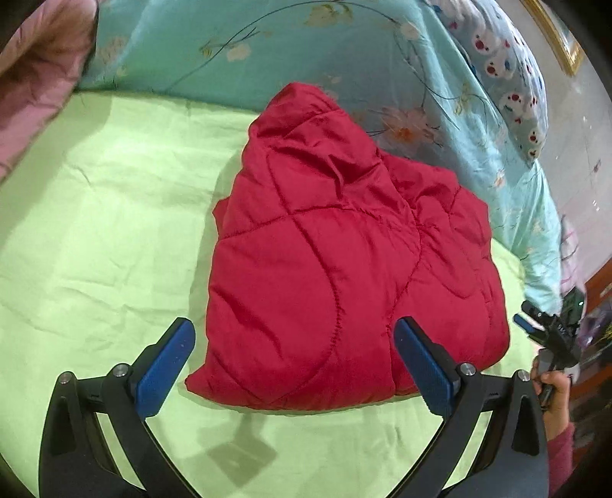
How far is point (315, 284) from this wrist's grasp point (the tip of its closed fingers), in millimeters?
29

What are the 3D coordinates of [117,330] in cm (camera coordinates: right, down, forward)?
(-14.9, 6.6, 14.5)

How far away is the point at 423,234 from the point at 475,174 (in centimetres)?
29.7

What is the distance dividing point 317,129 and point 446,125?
0.256 meters

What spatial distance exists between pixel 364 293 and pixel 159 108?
347 mm

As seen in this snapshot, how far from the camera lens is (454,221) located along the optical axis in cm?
25.7

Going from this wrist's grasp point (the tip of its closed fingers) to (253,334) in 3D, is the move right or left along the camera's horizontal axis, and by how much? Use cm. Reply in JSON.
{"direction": "left", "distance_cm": 2.7}

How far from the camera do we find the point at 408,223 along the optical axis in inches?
8.93

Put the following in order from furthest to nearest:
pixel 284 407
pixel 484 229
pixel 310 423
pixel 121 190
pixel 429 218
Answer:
pixel 484 229 > pixel 429 218 > pixel 121 190 > pixel 310 423 > pixel 284 407

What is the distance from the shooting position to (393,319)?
16.3 centimetres

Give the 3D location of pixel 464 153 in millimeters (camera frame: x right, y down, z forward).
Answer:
(310, -180, 323)

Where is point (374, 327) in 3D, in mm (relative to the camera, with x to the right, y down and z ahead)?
(55, 53, 152)

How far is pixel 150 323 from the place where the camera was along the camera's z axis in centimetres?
16.2

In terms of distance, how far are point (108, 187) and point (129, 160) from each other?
0.044 m

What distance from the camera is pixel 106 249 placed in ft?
0.553

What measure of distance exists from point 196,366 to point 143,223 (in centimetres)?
14.4

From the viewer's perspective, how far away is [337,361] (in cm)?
14.1

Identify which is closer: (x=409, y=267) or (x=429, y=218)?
(x=409, y=267)

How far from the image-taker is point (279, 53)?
0.223 metres

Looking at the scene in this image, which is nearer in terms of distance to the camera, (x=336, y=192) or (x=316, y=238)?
(x=316, y=238)

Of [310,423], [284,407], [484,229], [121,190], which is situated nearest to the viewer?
[284,407]

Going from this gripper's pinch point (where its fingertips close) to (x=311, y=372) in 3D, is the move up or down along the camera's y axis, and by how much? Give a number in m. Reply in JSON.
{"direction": "down", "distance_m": 0.043}

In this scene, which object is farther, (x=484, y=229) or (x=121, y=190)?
(x=484, y=229)

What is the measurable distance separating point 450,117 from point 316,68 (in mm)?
228

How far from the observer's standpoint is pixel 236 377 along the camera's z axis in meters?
0.126

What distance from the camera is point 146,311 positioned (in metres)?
0.165

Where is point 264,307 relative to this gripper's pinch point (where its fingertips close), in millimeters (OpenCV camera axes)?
(-20, 0, 13)
